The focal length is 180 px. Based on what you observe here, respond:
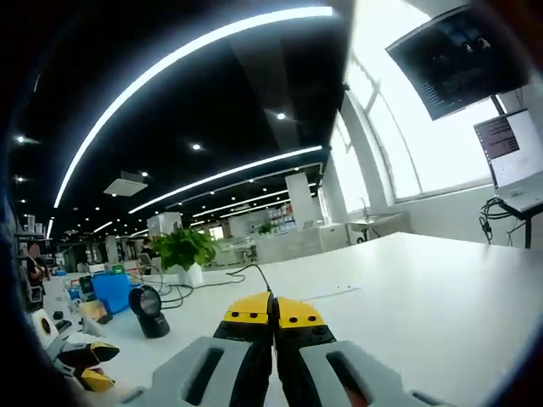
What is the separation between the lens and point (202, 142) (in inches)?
118.13

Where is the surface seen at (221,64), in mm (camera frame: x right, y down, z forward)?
(-732, -1767, 1572)

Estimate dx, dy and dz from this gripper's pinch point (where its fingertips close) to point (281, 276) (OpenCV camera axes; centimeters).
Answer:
(-1.4, 22.9, 59.6)

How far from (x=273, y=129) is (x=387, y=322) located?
135.04 inches

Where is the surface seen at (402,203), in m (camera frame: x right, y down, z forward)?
(1.207, -0.057, 1.512)

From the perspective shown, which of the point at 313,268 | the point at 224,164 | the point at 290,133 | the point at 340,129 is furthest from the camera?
the point at 224,164

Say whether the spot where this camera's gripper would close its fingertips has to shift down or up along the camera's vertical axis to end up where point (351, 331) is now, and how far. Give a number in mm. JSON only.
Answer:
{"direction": "down", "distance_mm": 162}

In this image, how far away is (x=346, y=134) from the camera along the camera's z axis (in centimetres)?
286.1

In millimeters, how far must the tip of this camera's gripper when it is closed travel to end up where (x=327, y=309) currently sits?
303

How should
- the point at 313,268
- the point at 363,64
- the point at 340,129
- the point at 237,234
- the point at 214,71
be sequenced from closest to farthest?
the point at 313,268 < the point at 363,64 < the point at 214,71 < the point at 340,129 < the point at 237,234

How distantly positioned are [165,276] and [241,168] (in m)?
3.45

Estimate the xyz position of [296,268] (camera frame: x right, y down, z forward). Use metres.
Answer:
(0.069, 0.279, 0.821)

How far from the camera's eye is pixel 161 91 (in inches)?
61.64

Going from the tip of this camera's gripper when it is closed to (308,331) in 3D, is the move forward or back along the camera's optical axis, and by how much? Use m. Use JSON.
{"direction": "back", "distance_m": 0.061}

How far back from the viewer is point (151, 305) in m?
0.30

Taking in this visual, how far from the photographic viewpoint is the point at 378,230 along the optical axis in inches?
62.45

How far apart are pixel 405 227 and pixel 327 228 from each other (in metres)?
1.59

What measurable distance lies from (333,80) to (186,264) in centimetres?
297.2

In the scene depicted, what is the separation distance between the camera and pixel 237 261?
4.25 meters

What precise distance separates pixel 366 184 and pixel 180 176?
4.02 metres

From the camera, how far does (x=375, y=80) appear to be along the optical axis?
1289 mm

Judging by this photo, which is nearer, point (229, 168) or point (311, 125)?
point (311, 125)

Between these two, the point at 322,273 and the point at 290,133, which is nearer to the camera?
the point at 322,273

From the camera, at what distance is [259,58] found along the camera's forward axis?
159.4 cm

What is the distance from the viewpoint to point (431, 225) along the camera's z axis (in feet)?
3.54

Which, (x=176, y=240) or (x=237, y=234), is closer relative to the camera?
(x=176, y=240)

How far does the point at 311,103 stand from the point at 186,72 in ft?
6.77
